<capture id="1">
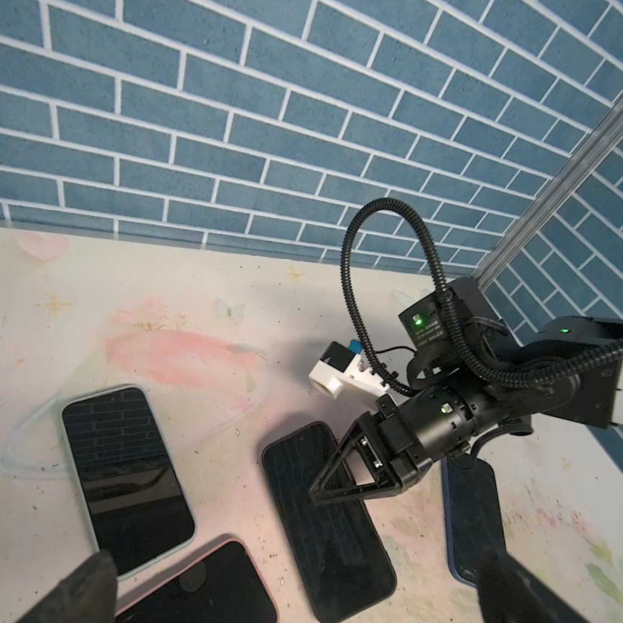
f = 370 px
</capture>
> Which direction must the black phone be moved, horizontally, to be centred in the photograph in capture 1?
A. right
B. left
B. left
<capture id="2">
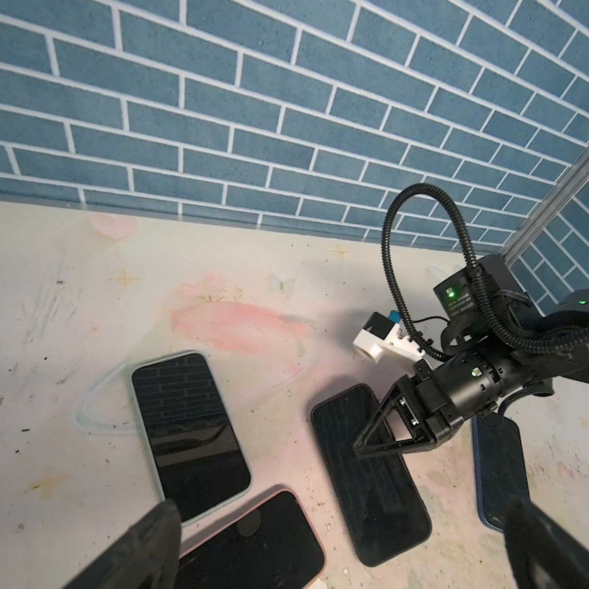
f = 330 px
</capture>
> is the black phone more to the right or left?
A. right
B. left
A. right
